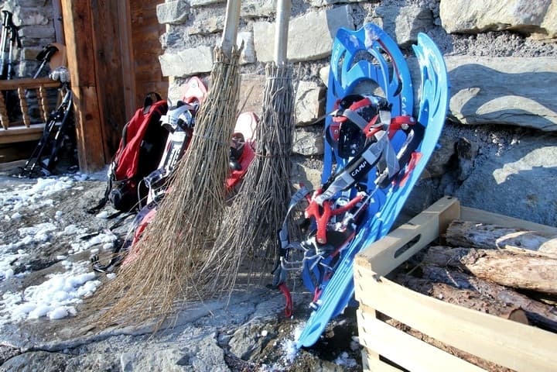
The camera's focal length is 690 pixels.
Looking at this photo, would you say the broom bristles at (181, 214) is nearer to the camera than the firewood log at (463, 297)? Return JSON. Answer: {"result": false}
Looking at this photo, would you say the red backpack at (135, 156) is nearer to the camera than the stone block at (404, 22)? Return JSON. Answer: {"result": false}
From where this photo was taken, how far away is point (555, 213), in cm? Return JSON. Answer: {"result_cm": 142.9}
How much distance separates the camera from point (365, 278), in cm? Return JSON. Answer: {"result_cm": 131.1}
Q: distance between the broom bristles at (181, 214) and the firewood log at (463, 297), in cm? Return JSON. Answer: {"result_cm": 70.7}
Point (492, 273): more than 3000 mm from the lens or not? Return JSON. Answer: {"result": false}
